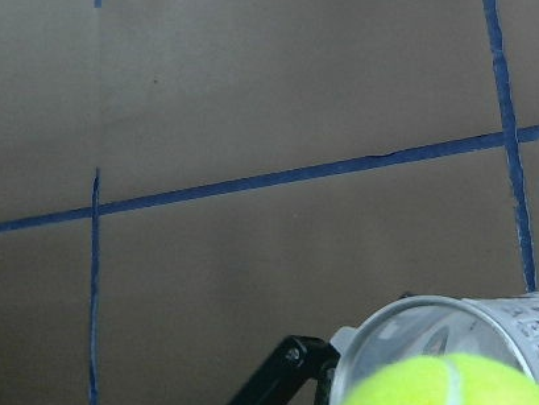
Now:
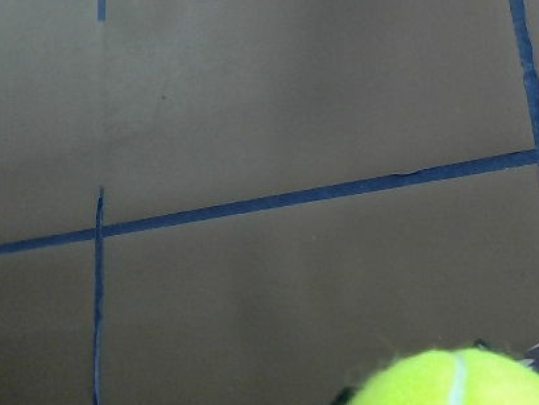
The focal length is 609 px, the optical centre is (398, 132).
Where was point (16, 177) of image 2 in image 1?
[18, 158]
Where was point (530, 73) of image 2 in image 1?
[499, 59]
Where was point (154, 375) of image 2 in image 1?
[146, 345]
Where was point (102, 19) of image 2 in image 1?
[98, 6]
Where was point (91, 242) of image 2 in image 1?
[88, 219]
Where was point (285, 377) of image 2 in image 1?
[267, 348]
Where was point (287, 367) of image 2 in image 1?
[269, 338]
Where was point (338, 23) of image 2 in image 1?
[319, 10]
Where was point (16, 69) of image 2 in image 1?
[17, 54]
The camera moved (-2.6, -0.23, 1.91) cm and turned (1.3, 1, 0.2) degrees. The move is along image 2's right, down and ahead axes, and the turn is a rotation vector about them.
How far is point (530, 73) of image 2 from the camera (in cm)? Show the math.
In image 1: (499, 59)
Lens distortion: small
Corrected for the turn = (499, 59) rotated by (-1.3, -1, -0.2) degrees = (488, 73)
Shift in x = 488 - 530 = -42 px
Pixels from centre = 488 - 398 = 90 px
Depth = (focal length * move right - pixels from centre * move ahead) / shift = (609 * (-2.6) - 90 * 1.91) / (-42) = (-1583.4 - 171.9) / (-42) = -1755.3 / (-42) = 41.8 cm
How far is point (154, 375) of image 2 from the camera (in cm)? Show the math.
In image 1: (146, 345)
Lens distortion: small
Corrected for the turn = (146, 345) rotated by (-1.3, -1, -0.2) degrees = (132, 363)
Shift in x = 132 - 154 = -22 px
Pixels from centre = 132 - 398 = -266 px
Depth = (focal length * move right - pixels from centre * move ahead) / shift = (609 * (-2.6) - (-266) * 1.91) / (-22) = (-1583.4 - (-508.06)) / (-22) = -1075.34 / (-22) = 48.9 cm
